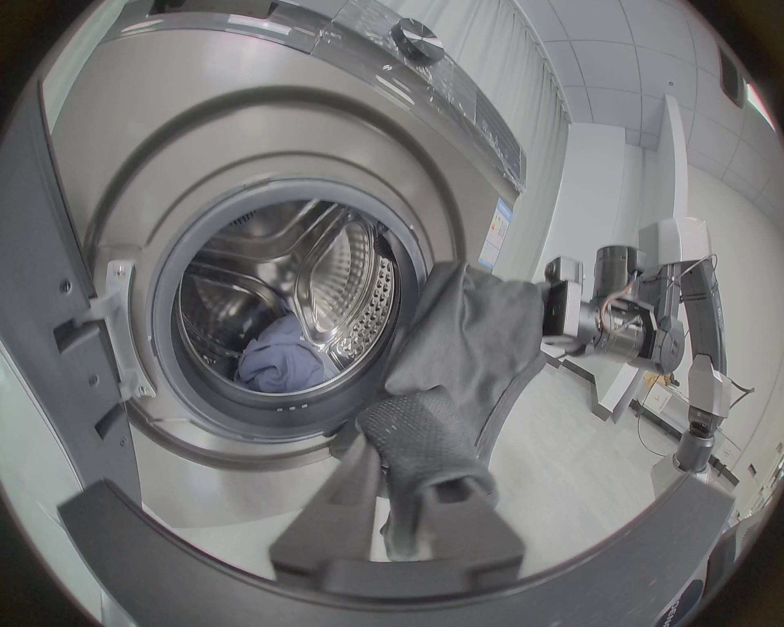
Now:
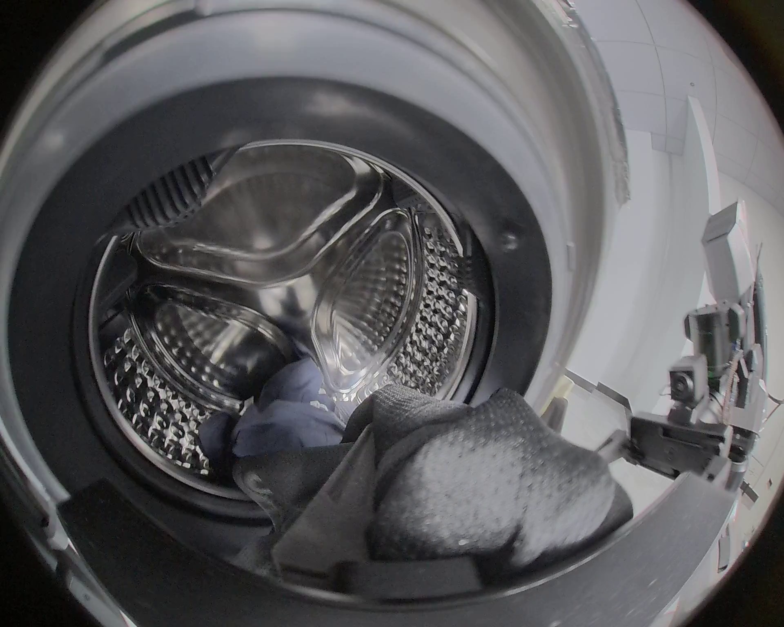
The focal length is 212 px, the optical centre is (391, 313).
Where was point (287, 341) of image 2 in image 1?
[276, 301]
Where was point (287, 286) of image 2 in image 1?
[277, 261]
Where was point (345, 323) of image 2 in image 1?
[320, 292]
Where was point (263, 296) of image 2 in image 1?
[260, 269]
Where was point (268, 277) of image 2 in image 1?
[264, 255]
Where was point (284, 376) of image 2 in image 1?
[275, 327]
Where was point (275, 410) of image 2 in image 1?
[272, 338]
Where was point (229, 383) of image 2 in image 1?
[228, 340]
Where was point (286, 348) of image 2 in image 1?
[276, 306]
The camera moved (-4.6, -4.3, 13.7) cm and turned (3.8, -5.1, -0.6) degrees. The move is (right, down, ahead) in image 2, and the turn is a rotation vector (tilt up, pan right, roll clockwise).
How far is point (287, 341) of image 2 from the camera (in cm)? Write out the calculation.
Same point in image 1: (276, 301)
Lens distortion: too large to triangulate
Depth by eye ≈ 32.3 cm
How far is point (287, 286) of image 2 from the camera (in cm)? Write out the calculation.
Same point in image 1: (277, 261)
Lens distortion: too large to triangulate
Depth by eye ≈ 29.3 cm
